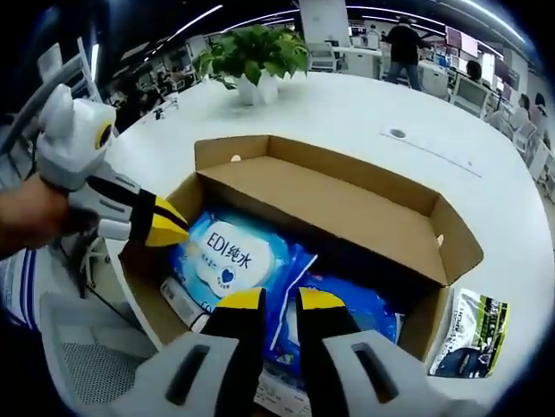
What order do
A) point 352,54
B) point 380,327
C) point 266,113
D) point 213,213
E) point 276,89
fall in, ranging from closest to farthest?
point 380,327
point 213,213
point 266,113
point 276,89
point 352,54

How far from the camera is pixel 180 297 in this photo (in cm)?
18.1

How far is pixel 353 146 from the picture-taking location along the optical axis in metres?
0.349

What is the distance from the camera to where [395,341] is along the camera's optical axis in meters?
0.103

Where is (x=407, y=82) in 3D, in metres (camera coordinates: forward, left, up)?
(1.735, -1.833, 1.772)

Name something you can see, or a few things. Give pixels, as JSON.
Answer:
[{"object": "dark packet", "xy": [471, 335]}]

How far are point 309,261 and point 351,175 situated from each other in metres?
0.163

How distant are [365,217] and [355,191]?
0.261ft

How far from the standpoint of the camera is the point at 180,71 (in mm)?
4335

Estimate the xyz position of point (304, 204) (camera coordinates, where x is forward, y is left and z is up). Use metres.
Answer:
(0.180, -0.026, 0.004)

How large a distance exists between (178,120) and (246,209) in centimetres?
74.4

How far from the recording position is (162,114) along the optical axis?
0.835 meters

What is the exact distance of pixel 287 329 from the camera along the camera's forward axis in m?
0.128

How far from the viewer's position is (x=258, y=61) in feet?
1.374

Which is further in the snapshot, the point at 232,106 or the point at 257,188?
the point at 232,106

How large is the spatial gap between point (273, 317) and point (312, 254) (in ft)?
0.211

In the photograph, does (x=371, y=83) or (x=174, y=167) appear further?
(x=371, y=83)

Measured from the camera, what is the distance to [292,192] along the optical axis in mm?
200
